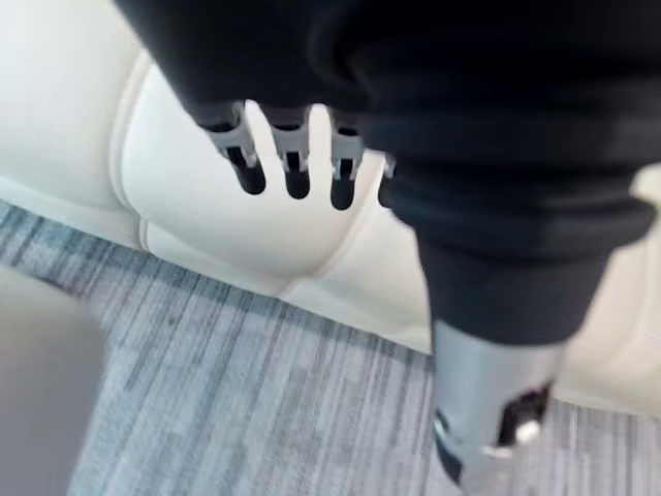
Report the depth value at point (x=251, y=182).

170 millimeters

Is point (x=259, y=369) nearer to the point the photo was taken from than point (x=280, y=70)?

no

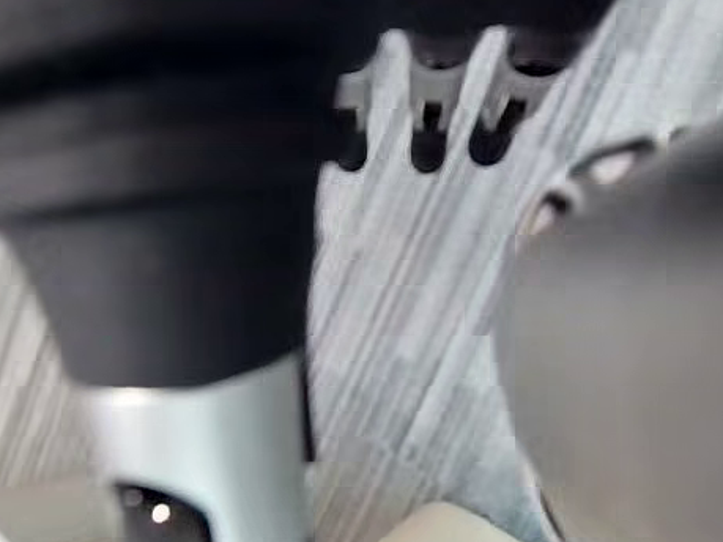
Report the depth value at point (x=670, y=478).

119 millimeters

Is point (x=678, y=449) nearer to the point the photo was taken from than point (x=624, y=71)?

yes

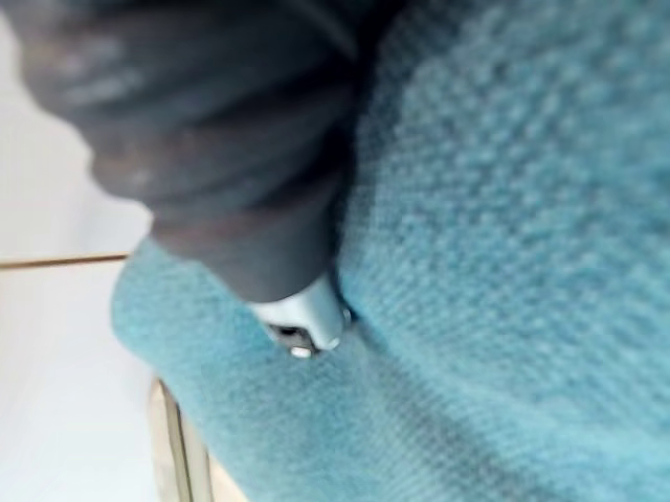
Report the depth value at point (x=598, y=410).

59 millimeters

Is point (x=436, y=412) nearer to the point the photo was taken from than point (x=446, y=199)?

no

